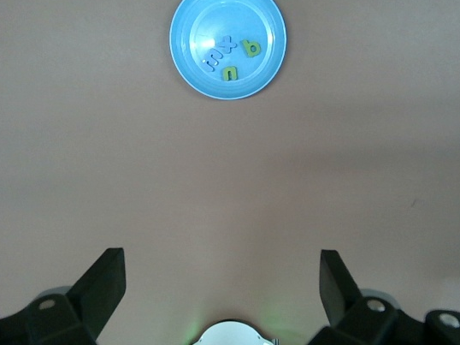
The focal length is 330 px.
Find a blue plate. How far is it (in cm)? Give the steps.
Pixel: (227, 30)
Edges: (170, 39), (286, 39)
Span in the image = 286 - 170 = 116 px
Physical span ~ 19.8 cm
Distance = focal length * physical span / span in the image = 330 * 19.8 / 116 = 56.3 cm
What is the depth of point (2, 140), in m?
0.627
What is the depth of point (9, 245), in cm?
67.4
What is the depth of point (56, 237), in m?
0.670
